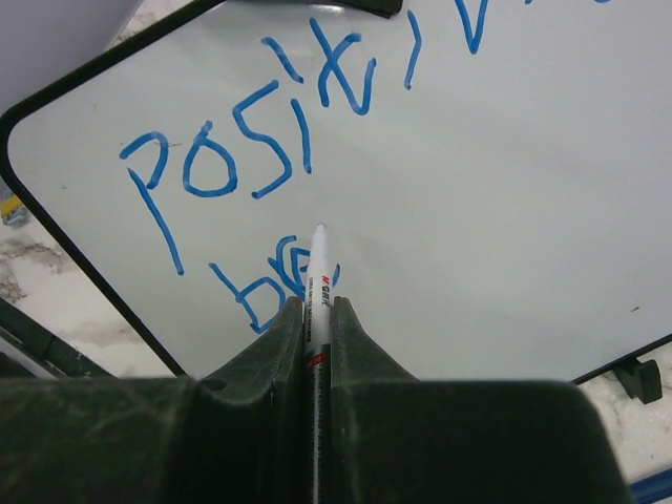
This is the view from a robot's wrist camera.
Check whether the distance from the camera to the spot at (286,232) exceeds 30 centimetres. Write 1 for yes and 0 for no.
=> 0
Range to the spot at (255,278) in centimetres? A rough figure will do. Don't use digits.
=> twenty-three centimetres
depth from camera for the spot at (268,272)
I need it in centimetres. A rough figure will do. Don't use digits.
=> twenty-three centimetres
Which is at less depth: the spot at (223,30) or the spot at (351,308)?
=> the spot at (351,308)
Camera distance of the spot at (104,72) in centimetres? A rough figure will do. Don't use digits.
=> eighteen centimetres
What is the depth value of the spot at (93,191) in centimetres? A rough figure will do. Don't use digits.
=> twenty centimetres
